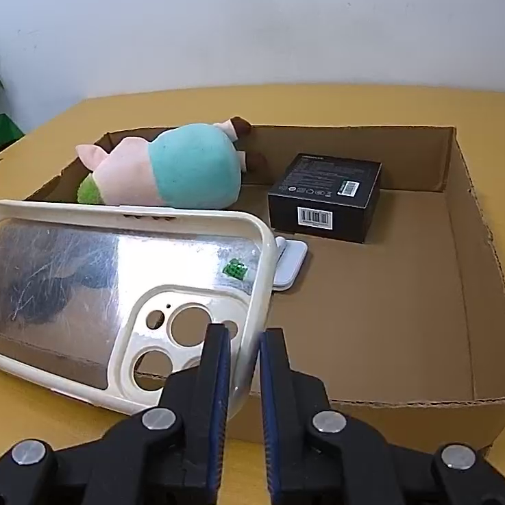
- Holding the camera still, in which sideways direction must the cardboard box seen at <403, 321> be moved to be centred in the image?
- Left.
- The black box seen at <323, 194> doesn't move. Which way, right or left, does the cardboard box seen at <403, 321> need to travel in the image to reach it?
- Left.
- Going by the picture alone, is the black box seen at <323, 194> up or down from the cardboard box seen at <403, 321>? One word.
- Up.
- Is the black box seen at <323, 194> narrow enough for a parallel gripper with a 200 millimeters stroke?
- Yes.
